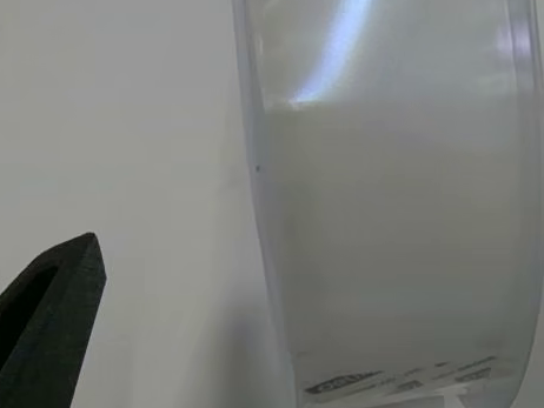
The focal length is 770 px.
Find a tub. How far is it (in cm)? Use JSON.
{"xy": [391, 156], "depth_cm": 9.2}
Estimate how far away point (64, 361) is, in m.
0.104
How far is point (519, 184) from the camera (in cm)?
9.6
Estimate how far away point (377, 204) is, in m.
0.094
